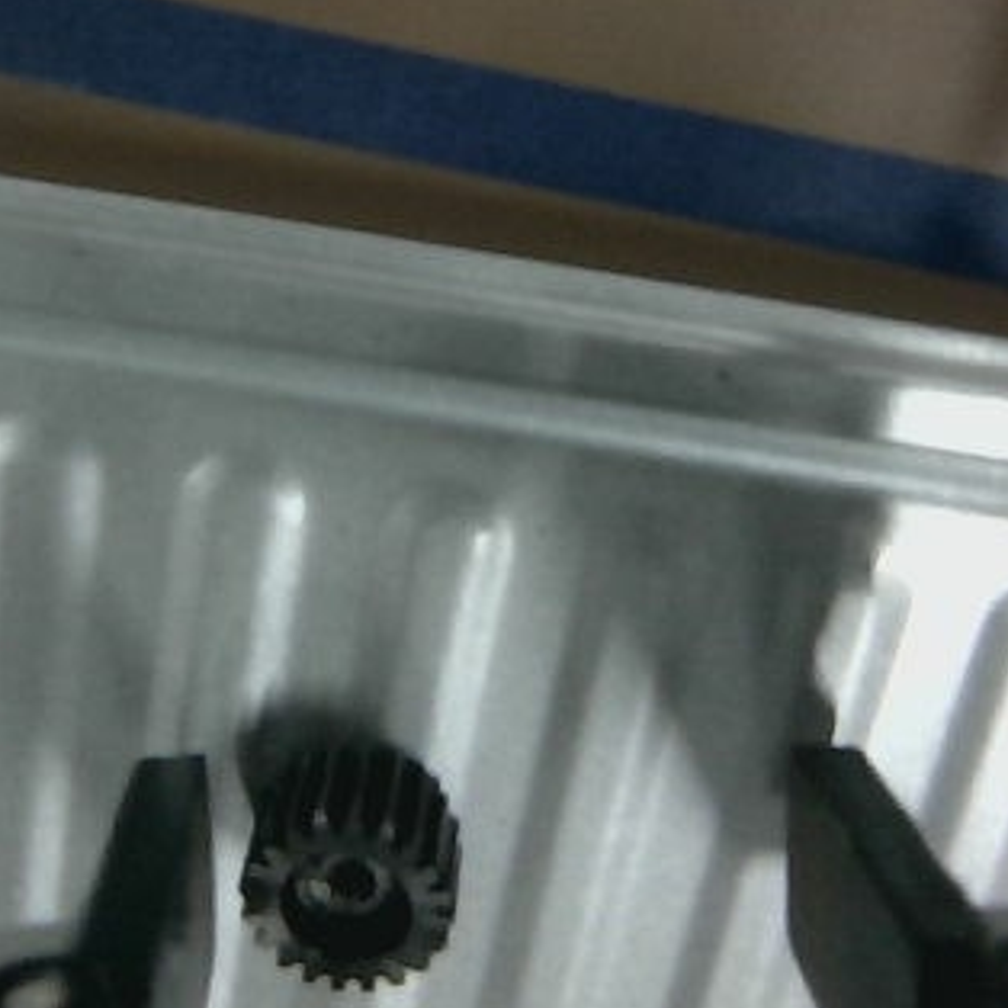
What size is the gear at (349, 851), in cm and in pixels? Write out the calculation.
Real size ~ 2.2 cm
Opposite edges: (349, 746), (349, 980)
Size in pixels = 980 - 746 = 234 px
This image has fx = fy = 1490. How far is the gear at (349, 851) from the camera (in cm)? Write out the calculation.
Depth = focal length * real size / size in pixels = 1490 * 2.2 / 234 = 14.0 cm
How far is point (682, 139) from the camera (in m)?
0.136
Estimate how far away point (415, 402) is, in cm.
14.3
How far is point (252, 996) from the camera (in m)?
0.167
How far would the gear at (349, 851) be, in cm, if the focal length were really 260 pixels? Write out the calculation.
Depth = focal length * real size / size in pixels = 260 * 2.2 / 234 = 2.4 cm
